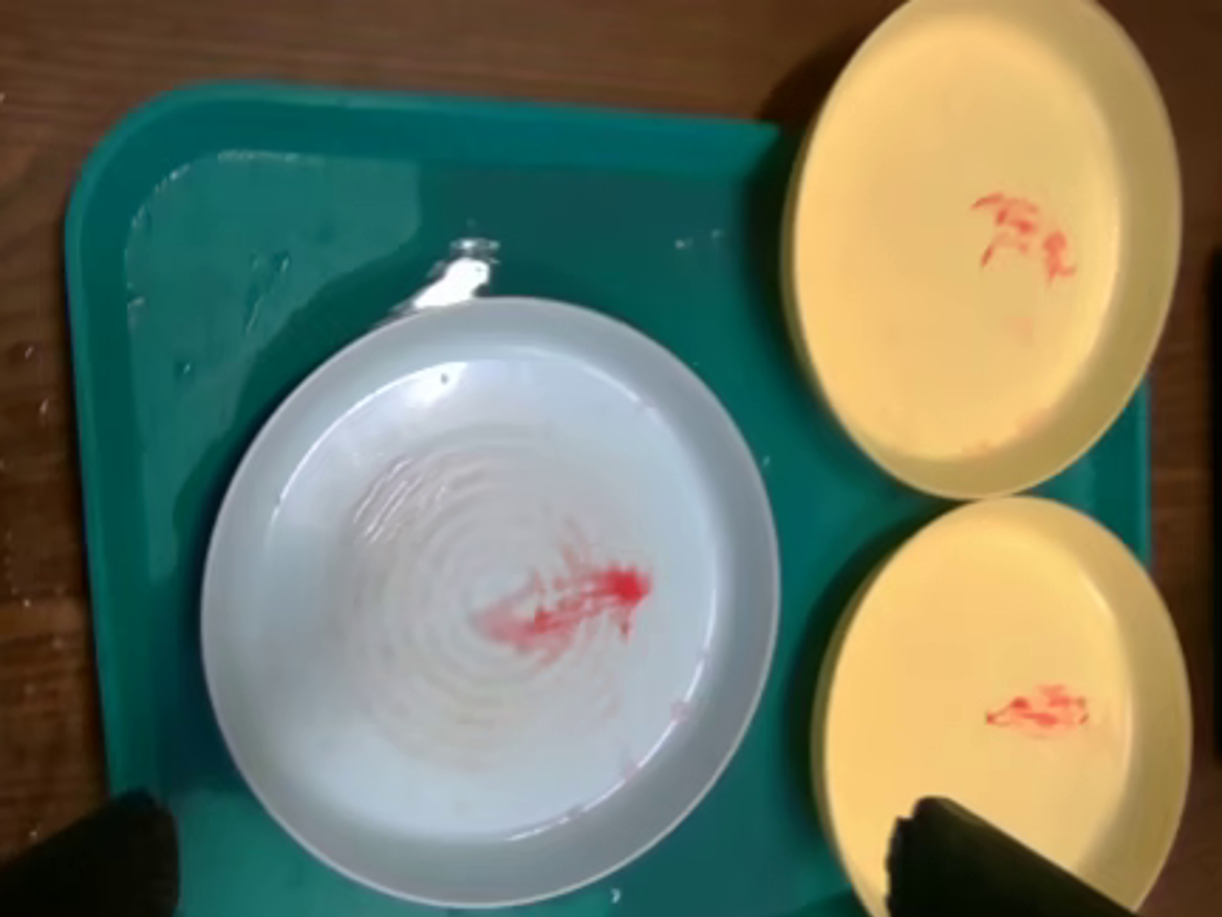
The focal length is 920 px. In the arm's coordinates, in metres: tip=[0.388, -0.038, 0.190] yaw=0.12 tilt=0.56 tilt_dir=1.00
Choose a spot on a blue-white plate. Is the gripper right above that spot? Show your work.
Blue-white plate: pixel (493, 604)
Going straight down, the gripper lands at: (296, 604)
Gap right in the image: about 0.062 m
Gap up in the image: about -0.002 m
Image right, in the arm's axes = (cos(yaw), sin(yaw)) = (cos(0.12), sin(0.12)) = (0.993, 0.120)
Image up, in the arm's axes = (-sin(yaw), cos(yaw)) = (-0.120, 0.993)
Move = gap right * image right + gap up * image up = 0.062 * (0.993, 0.120) + (-0.002) * (-0.120, 0.993) = (0.062, 0.005) m
Goal = tip + move = (0.388, -0.038) + (0.062, 0.005) = (0.450, -0.033) m
Length of the move = sqrt(0.062^2 + 0.005^2) = 0.062 m
Lined up (within 0.02 m)? 0.062 >= 0.02, so no
